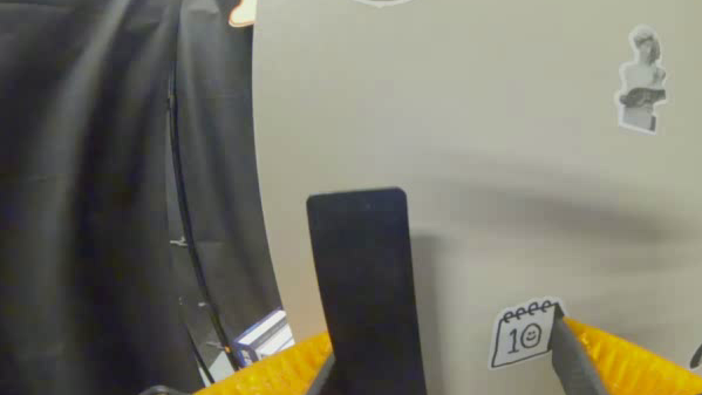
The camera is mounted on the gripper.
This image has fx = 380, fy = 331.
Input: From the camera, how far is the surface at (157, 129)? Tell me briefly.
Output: 79.7 cm or so.
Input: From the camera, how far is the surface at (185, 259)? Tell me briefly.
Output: 85.4 cm or so.
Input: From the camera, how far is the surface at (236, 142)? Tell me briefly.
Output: 80.7 cm or so.
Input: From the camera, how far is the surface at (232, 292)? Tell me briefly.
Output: 87.3 cm or so.
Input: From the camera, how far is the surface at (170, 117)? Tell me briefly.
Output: 80.1 cm or so.
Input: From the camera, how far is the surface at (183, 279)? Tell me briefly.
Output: 86.2 cm or so.
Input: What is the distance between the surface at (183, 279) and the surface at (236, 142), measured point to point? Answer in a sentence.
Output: It comes to 39.7 cm.
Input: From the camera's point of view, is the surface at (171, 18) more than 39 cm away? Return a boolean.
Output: True
